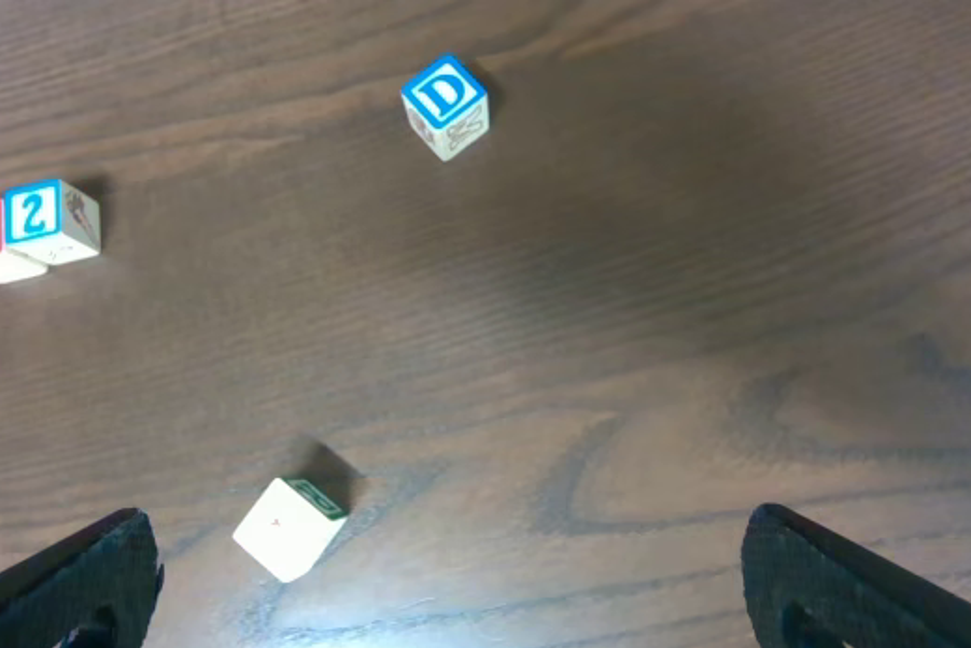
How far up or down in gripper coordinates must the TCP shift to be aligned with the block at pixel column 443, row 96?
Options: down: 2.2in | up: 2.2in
up: 2.2in
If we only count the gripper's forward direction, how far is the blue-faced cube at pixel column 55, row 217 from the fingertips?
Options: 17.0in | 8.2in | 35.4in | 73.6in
8.2in
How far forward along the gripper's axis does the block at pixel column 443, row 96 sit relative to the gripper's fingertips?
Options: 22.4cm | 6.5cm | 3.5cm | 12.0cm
22.4cm
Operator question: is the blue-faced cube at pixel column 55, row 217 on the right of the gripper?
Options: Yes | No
No
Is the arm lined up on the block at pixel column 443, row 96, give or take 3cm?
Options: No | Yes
No
